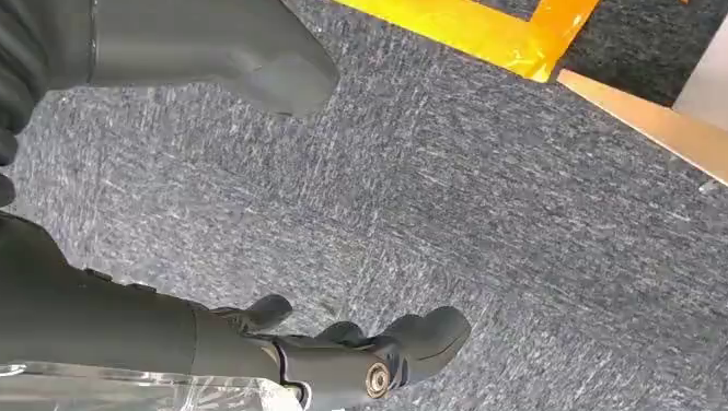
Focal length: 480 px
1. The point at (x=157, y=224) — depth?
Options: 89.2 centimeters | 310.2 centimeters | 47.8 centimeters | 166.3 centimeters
89.2 centimeters
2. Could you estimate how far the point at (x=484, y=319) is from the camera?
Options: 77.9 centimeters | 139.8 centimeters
77.9 centimeters
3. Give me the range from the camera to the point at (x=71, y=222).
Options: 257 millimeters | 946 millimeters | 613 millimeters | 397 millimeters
946 millimeters
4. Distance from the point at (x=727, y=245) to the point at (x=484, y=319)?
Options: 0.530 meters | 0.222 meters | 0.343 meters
0.343 meters
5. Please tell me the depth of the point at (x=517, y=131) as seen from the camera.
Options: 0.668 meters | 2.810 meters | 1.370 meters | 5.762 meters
0.668 meters
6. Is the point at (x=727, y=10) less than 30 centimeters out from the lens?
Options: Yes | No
No
